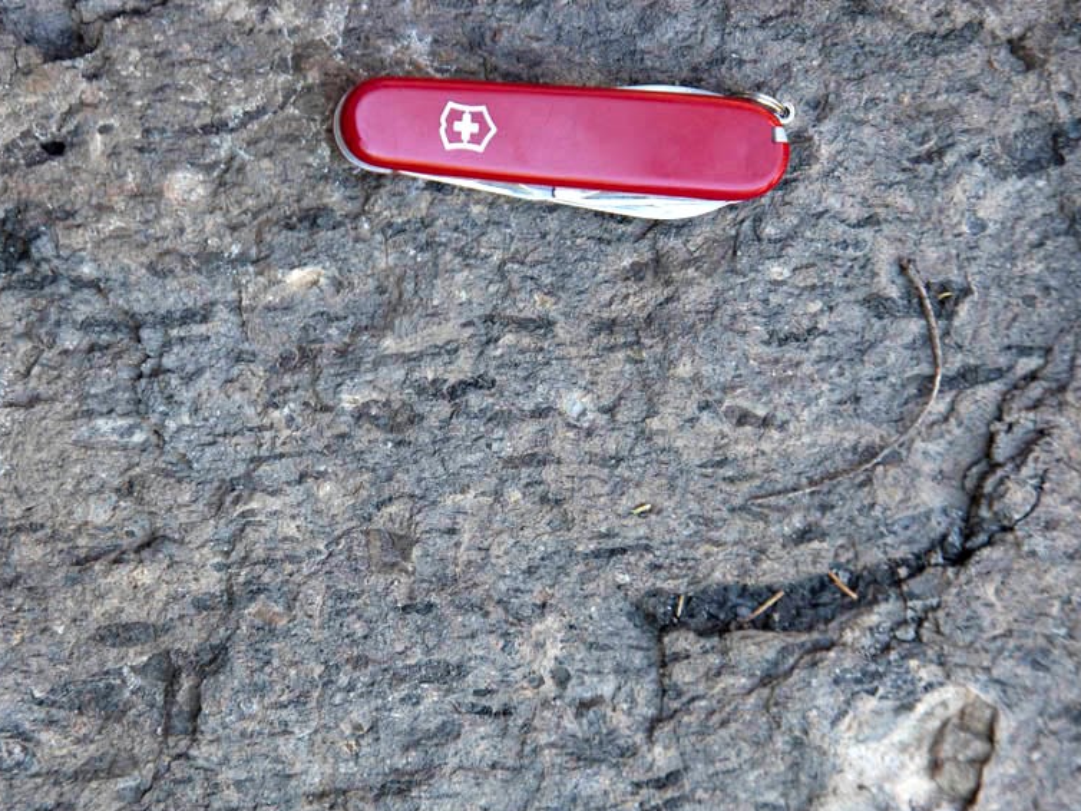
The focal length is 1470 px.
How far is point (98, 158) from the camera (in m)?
0.19
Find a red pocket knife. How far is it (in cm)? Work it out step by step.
Location: (571, 141)
Opposite edges: (334, 123), (786, 158)
Size in the image = √((786 - 334)² + (158 - 123)²) = 453 px
Real size ≈ 5.8 cm
Distance = focal length · real size / size in the image = 1470 · 5.8 / 453 = 18.8 cm
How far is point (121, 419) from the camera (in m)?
0.19
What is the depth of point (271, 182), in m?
0.19
